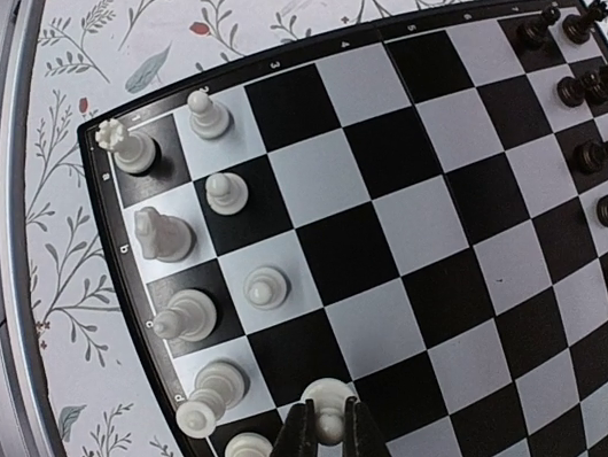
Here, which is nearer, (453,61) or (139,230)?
(139,230)

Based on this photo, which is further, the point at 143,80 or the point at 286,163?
the point at 143,80

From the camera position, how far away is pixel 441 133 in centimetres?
15.2

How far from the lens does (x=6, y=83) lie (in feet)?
0.559

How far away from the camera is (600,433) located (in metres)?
0.140

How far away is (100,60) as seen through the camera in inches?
6.75

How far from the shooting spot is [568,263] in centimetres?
14.7

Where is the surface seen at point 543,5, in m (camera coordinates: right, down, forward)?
(0.128, -0.121, 0.160)

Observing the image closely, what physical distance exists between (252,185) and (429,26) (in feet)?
0.355

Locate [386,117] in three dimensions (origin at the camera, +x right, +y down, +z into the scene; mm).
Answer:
(33, -45, 152)

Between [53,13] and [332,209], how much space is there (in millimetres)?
201

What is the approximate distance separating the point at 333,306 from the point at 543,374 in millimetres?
101

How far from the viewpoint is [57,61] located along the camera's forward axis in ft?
0.563

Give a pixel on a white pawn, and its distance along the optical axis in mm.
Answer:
(325, 390), 100 mm

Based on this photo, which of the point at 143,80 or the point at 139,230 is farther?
the point at 143,80

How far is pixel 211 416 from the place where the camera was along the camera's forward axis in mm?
105

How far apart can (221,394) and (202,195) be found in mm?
75

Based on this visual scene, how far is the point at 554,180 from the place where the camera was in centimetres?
15.1
